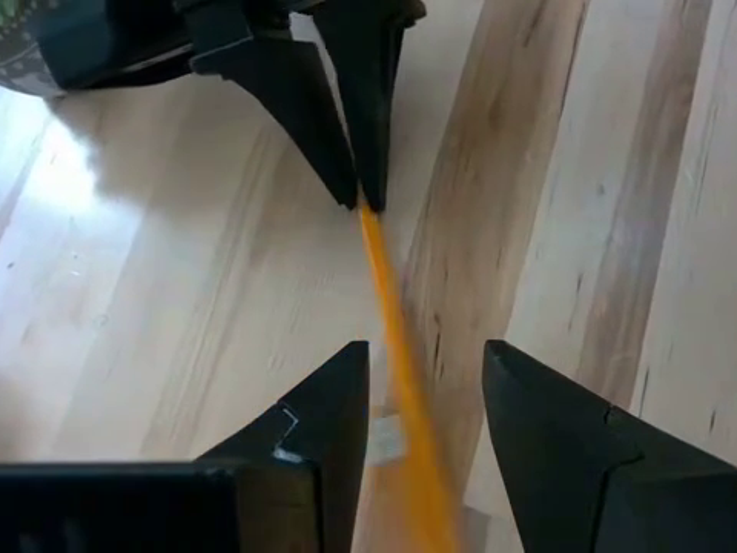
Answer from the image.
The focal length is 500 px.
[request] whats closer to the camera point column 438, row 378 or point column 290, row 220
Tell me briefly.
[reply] I'd say point column 438, row 378.
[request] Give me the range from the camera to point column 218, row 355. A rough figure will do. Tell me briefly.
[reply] Close to 22 centimeters.
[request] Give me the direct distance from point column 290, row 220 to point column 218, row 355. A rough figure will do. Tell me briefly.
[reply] 7 centimeters or so.
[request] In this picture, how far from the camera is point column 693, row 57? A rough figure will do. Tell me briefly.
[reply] It's about 18 centimeters away.
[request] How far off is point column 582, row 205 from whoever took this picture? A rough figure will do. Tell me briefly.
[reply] Its depth is about 18 centimeters.
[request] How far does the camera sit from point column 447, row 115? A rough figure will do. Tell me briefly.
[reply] Roughly 21 centimeters.
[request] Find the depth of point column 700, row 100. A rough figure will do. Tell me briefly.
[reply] Its depth is about 18 centimeters.
